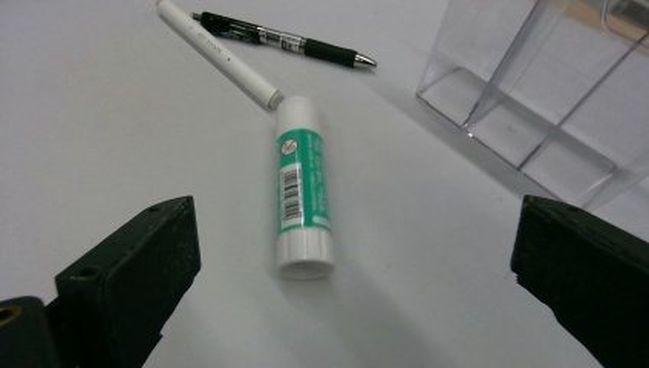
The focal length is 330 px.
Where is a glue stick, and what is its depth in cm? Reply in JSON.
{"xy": [305, 243], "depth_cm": 13.9}
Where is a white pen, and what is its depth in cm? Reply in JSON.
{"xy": [247, 77], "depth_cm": 21.7}
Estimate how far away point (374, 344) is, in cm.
14.2
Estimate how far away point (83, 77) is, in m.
0.220
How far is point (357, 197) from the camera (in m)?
0.183
